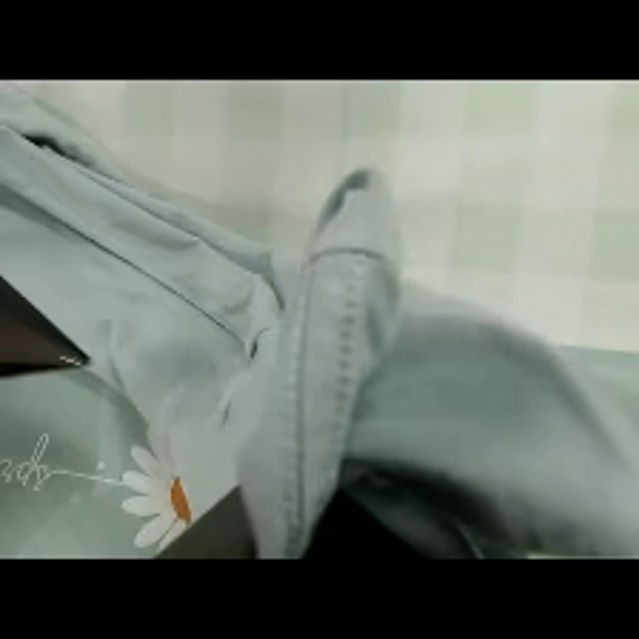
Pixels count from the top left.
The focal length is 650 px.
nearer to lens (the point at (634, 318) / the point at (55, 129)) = The point at (634, 318).
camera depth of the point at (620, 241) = 15 inches.
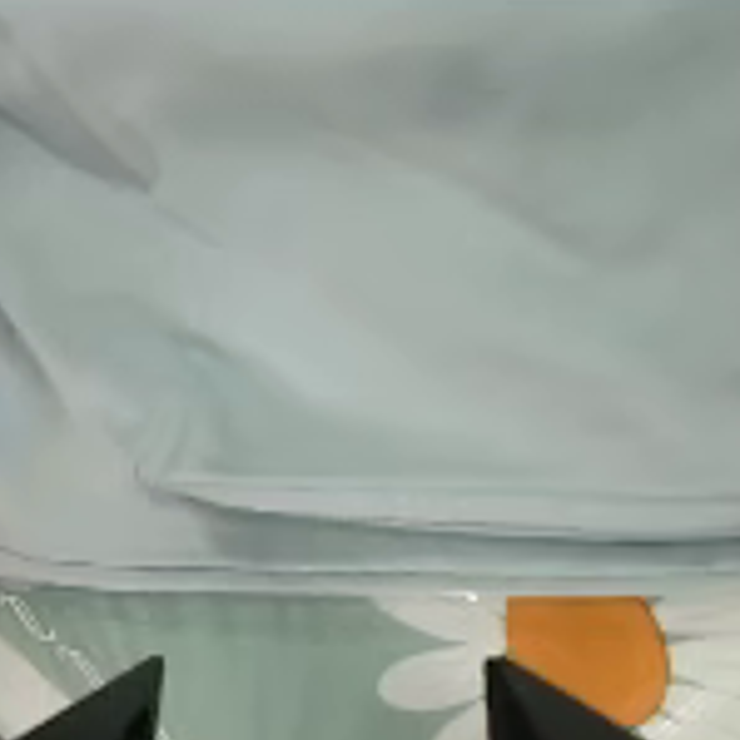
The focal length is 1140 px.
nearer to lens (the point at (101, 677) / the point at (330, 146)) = The point at (330, 146).
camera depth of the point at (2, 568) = 15 inches.
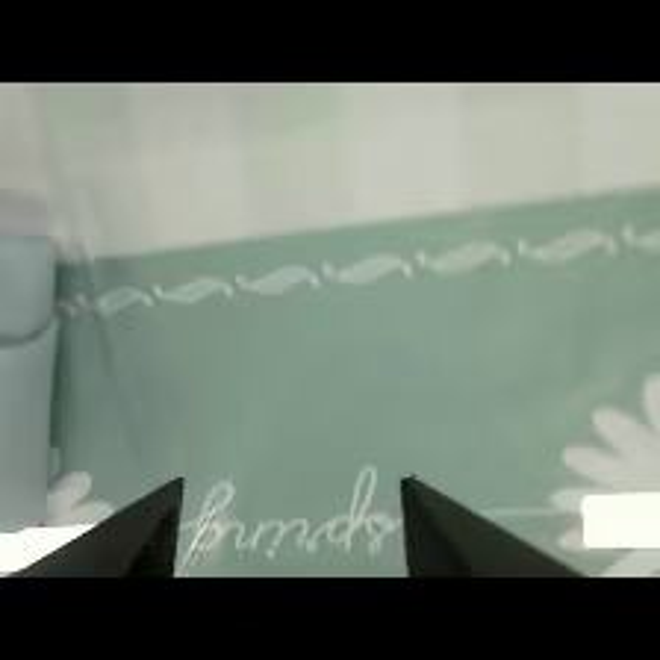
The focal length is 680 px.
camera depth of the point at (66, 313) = 12 inches.
